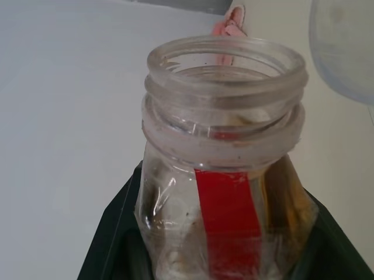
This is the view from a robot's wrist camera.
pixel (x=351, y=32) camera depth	26.6 centimeters
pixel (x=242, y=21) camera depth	61.2 centimeters
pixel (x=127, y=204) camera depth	6.8 centimeters
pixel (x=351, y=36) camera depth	26.5 centimeters
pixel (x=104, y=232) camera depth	6.1 centimeters
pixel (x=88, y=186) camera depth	47.9 centimeters
